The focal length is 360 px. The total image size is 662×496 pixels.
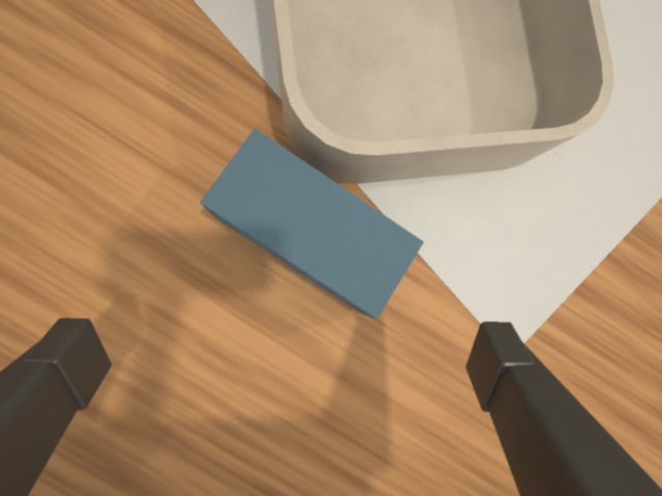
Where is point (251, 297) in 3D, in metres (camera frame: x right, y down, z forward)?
(-0.038, 0.024, 0.175)

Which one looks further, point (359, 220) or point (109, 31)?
point (109, 31)

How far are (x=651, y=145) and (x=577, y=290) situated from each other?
9.8cm

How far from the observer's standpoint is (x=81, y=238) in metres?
0.169

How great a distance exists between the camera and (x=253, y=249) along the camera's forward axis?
17.8cm

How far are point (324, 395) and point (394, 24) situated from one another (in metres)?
0.195

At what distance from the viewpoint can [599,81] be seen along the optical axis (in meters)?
0.164

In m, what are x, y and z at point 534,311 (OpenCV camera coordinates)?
(0.106, 0.033, 0.191)

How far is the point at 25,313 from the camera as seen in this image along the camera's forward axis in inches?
6.40

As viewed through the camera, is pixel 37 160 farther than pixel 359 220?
Yes

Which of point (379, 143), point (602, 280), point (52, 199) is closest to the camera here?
point (379, 143)

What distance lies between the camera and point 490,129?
0.196 meters

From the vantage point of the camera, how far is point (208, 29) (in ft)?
0.612

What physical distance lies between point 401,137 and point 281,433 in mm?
157

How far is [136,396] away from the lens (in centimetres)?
16.4

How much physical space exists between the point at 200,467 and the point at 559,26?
274 mm

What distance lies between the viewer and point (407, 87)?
7.57 inches
